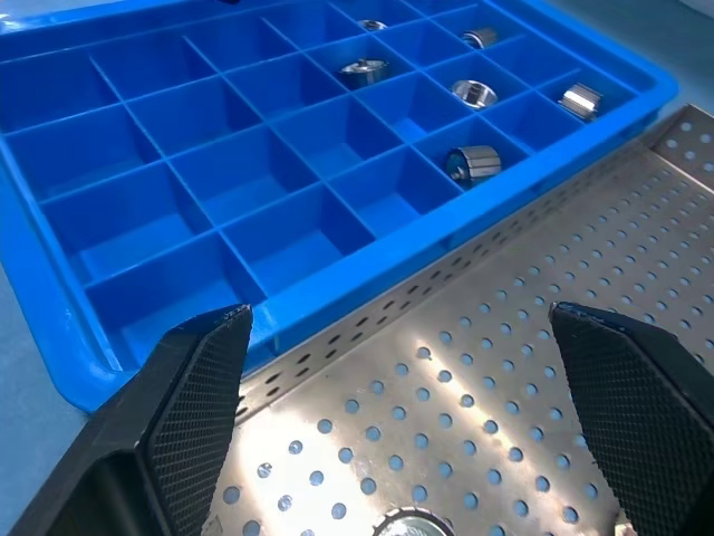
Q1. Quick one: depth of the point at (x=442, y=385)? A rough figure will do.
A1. The point at (x=442, y=385) is at a depth of 8 in.

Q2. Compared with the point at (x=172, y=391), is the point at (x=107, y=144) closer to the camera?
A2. Nope

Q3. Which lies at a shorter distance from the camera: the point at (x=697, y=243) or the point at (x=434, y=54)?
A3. Of the point at (x=697, y=243) and the point at (x=434, y=54), nearest the camera position is the point at (x=697, y=243).

